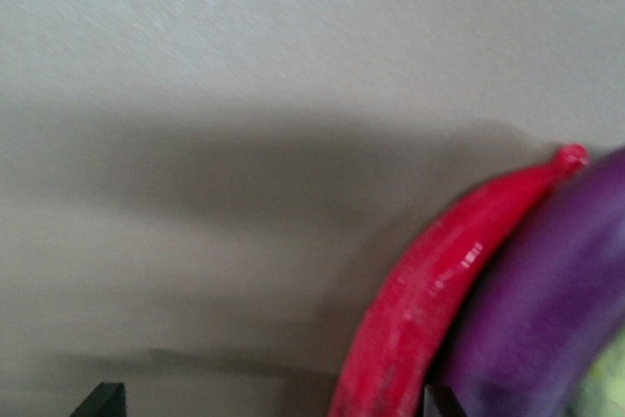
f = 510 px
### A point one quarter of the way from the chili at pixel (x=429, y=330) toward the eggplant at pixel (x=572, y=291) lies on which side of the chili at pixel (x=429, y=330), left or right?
right

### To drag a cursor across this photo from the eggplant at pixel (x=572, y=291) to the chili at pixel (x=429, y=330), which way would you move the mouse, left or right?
left

